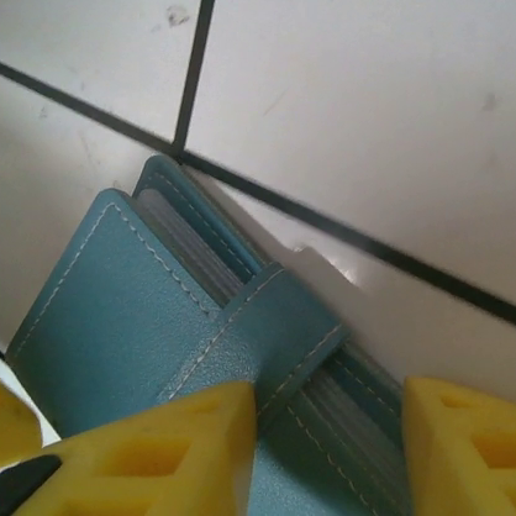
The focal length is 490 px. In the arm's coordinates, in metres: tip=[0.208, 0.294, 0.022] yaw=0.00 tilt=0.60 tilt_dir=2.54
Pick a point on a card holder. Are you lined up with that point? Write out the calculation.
Card holder: at (121, 319)
Going straight down, the gripper lands at: (327, 404)
Offset right in the image ≈ -0.048 m
Offset up in the image ≈ 0.012 m
Image right, in the arm's axes = (cos(yaw), sin(yaw)) = (cos(0.00), sin(0.00)) = (1.000, 0.000)
Image up, in the arm's axes = (-sin(yaw), cos(yaw)) = (0.000, 1.000)
Move = offset right × image right + offset up × image up = -0.048 × (1.000, 0.000) + 0.012 × (0.000, 1.000) = (-0.048, 0.012) m
New position = tip + move = (0.208, 0.294) + (-0.048, 0.012) = (0.160, 0.306) m
Length of the move = √((-0.048)² + 0.012²) = 0.049 m
Lined up (within 0.02 m)? 0.049 ≥ 0.02, so no
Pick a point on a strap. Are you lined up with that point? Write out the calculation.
Strap: at (257, 332)
Going straight down, the gripper lands at: (327, 404)
Offset right in the image ≈ -0.014 m
Offset up in the image ≈ 0.013 m
Image right, in the arm's axes = (cos(yaw), sin(yaw)) = (cos(0.00), sin(0.00)) = (1.000, 0.000)
Image up, in the arm's axes = (-sin(yaw), cos(yaw)) = (0.000, 1.000)
Move = offset right × image right + offset up × image up = -0.014 × (1.000, 0.000) + 0.013 × (0.000, 1.000) = (-0.014, 0.013) m
New position = tip + move = (0.208, 0.294) + (-0.014, 0.013) = (0.194, 0.307) m
Length of the move = √((-0.014)² + 0.013²) = 0.019 m
Lined up (within 0.02 m)? 0.019 < 0.02, so yes
